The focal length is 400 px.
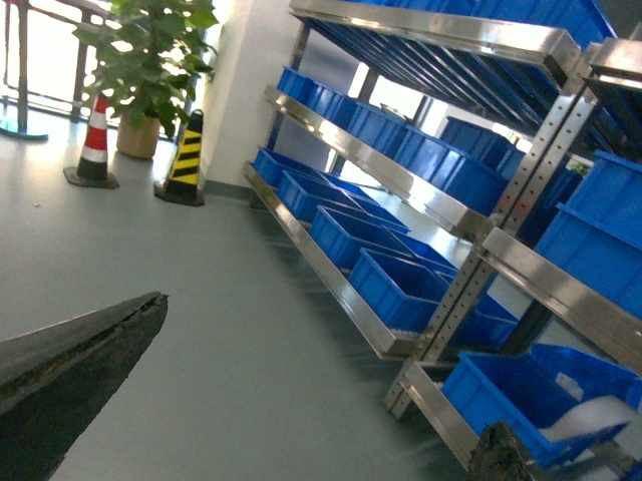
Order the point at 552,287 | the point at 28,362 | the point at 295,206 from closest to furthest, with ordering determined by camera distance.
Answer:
the point at 28,362 < the point at 552,287 < the point at 295,206

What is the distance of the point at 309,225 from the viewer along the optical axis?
2168 millimetres

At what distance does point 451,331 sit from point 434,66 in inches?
48.00

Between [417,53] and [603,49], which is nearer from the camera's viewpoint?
[603,49]

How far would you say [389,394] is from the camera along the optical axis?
4.922 feet

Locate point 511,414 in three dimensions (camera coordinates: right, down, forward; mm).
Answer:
(478, 437, 1045)

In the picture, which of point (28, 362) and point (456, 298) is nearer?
point (28, 362)

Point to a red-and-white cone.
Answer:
(93, 140)

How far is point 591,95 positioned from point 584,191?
282mm

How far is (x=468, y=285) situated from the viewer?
1343mm

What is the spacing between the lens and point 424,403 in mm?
1280

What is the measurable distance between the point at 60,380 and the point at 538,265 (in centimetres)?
116.1

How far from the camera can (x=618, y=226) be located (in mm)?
974

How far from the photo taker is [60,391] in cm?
6.9

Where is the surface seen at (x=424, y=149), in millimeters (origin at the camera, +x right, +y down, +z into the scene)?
(374, -392, 1568)

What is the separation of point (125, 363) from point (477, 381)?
127.5 cm

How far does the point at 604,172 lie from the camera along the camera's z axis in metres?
1.029

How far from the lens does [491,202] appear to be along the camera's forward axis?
1536 millimetres
